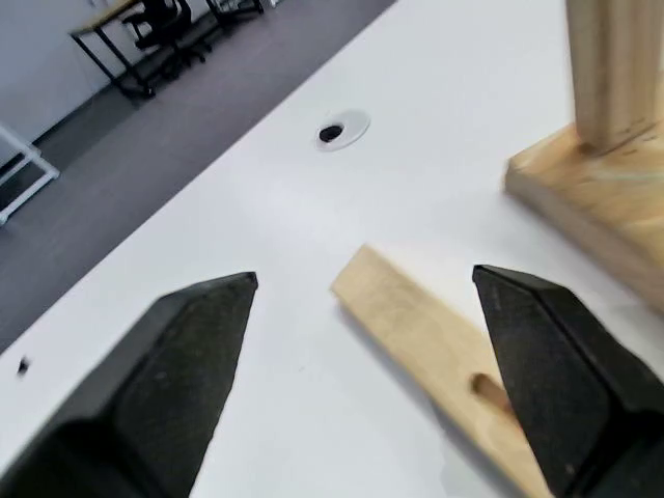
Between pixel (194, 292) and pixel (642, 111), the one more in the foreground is pixel (194, 292).
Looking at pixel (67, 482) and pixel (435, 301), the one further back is pixel (435, 301).
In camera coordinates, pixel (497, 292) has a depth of 8.5 centimeters.
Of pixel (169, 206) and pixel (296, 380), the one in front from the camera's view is pixel (296, 380).
